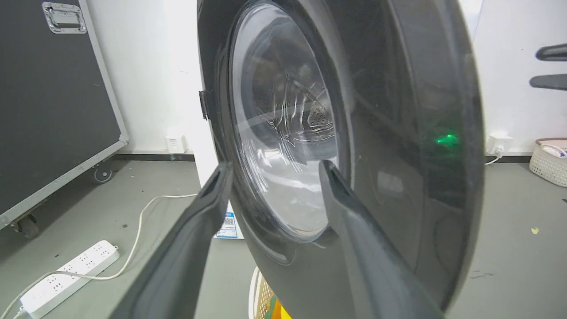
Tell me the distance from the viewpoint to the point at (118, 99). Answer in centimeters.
Maybe 108.8 cm.

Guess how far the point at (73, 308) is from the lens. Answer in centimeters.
Maybe 53.8 cm.

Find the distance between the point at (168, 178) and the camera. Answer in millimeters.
About 1089 mm from the camera.

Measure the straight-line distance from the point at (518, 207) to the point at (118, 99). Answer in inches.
Somewhere around 73.7 in.

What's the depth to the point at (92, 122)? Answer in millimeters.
I'd estimate 937 mm.

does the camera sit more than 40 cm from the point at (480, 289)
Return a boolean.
true

